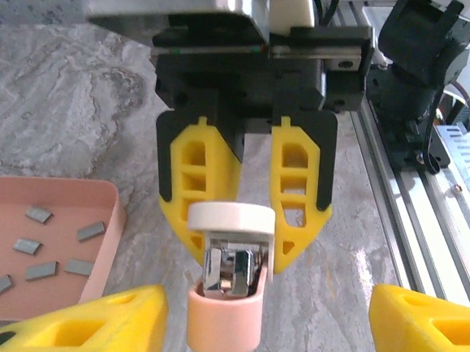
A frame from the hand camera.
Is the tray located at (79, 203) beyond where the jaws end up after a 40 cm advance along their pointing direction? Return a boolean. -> False
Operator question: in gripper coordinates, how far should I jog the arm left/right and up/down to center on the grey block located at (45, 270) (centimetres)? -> Left: 20.7 cm, then down: 12.9 cm.
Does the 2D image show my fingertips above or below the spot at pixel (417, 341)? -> Above.
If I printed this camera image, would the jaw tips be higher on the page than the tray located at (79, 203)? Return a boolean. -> False.
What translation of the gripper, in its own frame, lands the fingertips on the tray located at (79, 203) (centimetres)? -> Left: 19.8 cm, then down: 9.1 cm, then forward: 22.2 cm.
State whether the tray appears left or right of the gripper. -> Left.
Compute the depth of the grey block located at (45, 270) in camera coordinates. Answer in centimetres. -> About 29.5 cm.
